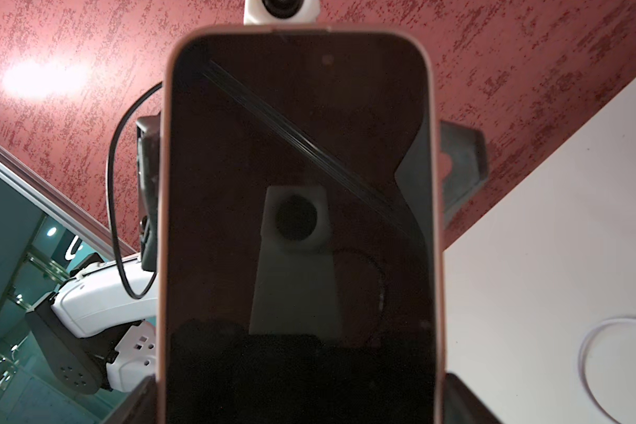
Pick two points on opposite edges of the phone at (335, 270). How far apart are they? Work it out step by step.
Actual span ≈ 7.3 cm
Edges: (158, 271), (441, 270)
Span in pixels = √((441 - 158)² + (271 - 270)²) = 283 px
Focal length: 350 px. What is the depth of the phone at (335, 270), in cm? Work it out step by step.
Distance from the camera = focal length · actual span / span in pixels = 350 · 7.3 / 283 = 9.0 cm
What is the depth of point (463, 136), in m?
0.119
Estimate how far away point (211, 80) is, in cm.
9.6
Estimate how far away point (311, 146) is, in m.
0.094
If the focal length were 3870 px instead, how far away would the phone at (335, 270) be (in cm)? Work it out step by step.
Distance from the camera = focal length · actual span / span in pixels = 3870 · 7.3 / 283 = 99.8 cm
